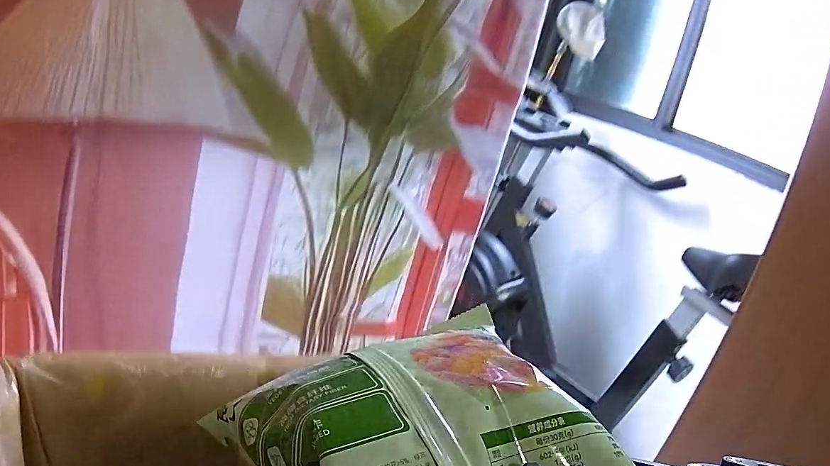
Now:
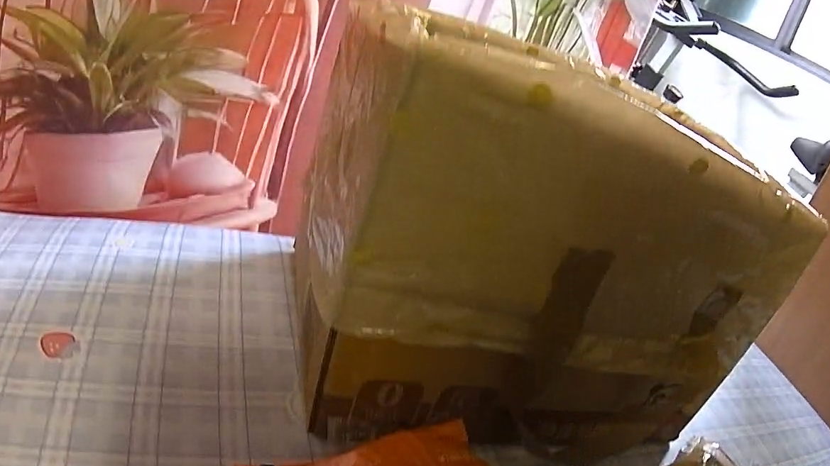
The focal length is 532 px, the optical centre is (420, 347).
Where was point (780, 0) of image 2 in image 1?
[658, 74]
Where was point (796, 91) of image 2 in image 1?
[683, 181]
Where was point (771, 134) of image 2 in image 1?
[659, 232]
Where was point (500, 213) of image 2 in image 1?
out of view
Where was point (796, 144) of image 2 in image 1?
[688, 255]
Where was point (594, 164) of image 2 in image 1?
out of view
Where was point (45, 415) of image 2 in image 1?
out of view
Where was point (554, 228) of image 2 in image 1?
out of view
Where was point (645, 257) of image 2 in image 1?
out of view
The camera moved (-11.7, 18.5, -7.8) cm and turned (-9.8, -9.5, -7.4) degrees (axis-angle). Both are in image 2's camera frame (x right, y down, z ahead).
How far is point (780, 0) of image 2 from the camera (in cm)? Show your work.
Match in image 1: (658, 74)
Lens distortion: too large to triangulate
Depth ≈ 112.7 cm
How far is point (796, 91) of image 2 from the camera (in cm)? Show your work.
Match in image 1: (683, 181)
Lens distortion: too large to triangulate
Depth ≈ 98.4 cm
